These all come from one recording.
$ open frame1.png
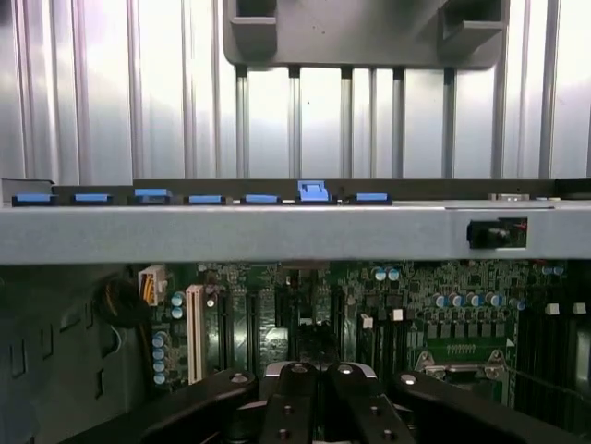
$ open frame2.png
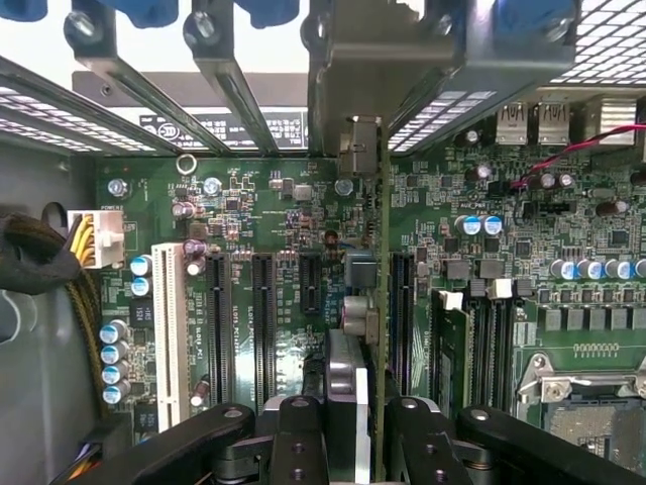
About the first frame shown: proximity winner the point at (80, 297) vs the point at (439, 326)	the point at (80, 297)
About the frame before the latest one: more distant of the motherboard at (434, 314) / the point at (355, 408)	the motherboard at (434, 314)
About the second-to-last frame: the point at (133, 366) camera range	9.7 in
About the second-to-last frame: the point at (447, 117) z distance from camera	11.0 in
